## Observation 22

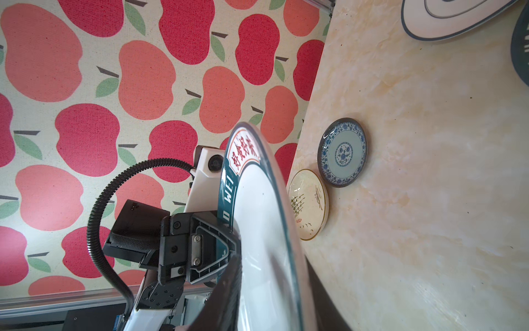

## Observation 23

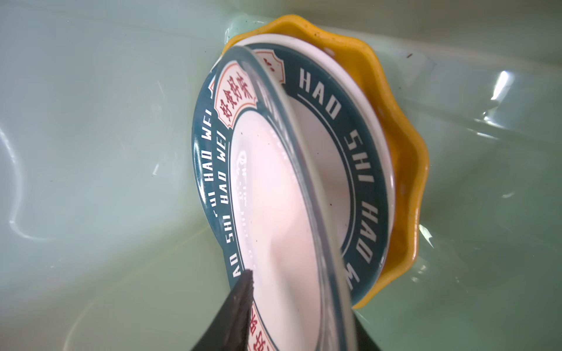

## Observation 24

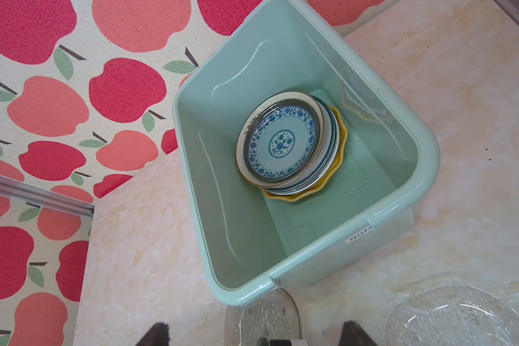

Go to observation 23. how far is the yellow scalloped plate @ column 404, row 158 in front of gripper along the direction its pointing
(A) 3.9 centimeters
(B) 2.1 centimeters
(B)
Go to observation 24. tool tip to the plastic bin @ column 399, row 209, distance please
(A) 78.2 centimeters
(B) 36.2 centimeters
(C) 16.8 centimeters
(C)
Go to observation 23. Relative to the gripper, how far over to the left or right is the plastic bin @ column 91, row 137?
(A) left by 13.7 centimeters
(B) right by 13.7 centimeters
(A)
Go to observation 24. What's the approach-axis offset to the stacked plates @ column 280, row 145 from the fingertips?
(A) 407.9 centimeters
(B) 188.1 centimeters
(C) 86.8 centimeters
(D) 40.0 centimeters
(D)
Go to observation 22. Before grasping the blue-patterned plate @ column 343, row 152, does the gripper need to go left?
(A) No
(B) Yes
(A)
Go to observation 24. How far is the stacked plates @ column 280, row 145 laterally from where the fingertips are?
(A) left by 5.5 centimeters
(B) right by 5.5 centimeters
(B)
